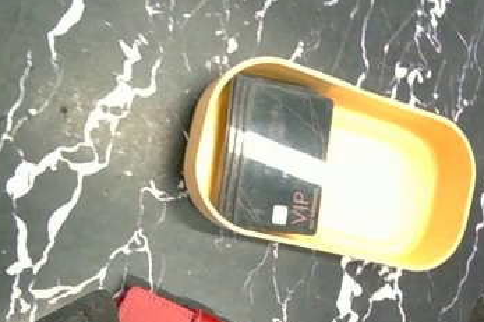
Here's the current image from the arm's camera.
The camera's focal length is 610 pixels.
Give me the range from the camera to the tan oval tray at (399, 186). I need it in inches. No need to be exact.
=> The distance between the lens and the tan oval tray at (399, 186) is 17 in.
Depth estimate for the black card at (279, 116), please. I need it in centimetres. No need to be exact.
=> Looking through the camera, the black card at (279, 116) is about 36 cm away.
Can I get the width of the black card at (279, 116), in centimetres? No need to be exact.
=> The black card at (279, 116) is approximately 6 cm in width.
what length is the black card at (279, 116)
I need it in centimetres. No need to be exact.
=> The object referred to as the black card at (279, 116) is roughly 9 cm long.
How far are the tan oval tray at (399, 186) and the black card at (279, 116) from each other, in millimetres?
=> The tan oval tray at (399, 186) and the black card at (279, 116) sit about 113 mm from each other.
